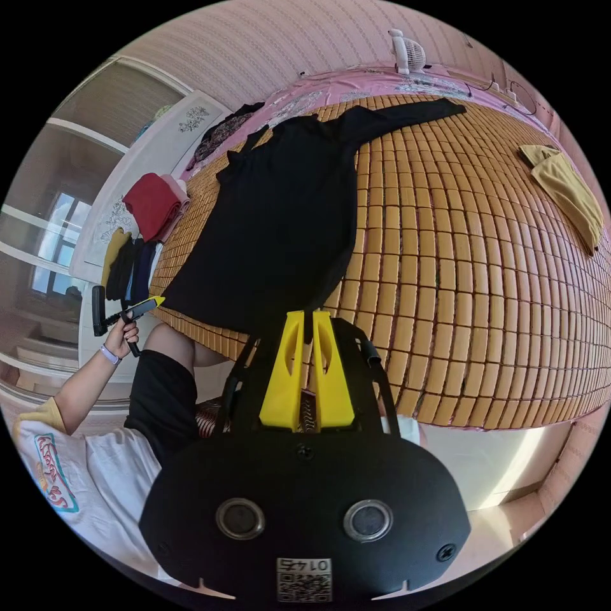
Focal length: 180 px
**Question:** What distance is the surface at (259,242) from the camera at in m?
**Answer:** 0.301 metres

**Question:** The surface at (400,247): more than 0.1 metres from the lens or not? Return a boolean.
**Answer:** True

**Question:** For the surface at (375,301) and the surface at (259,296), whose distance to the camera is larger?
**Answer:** The surface at (259,296)

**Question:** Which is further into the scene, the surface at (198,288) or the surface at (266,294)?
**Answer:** The surface at (198,288)

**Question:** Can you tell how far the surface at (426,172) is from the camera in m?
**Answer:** 0.190 metres

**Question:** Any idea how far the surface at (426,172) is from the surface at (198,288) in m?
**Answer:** 0.497 metres

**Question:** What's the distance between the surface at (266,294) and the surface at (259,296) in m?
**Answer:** 0.016 metres

